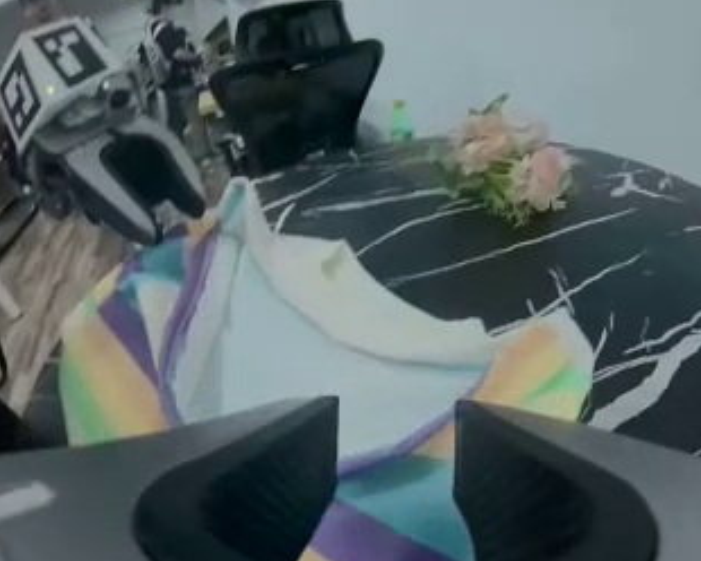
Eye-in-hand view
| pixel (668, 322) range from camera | 7.7 in |
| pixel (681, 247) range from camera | 9.6 in |
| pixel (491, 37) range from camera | 29.4 in |
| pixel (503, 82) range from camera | 31.1 in |
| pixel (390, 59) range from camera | 47.5 in |
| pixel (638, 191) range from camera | 13.0 in |
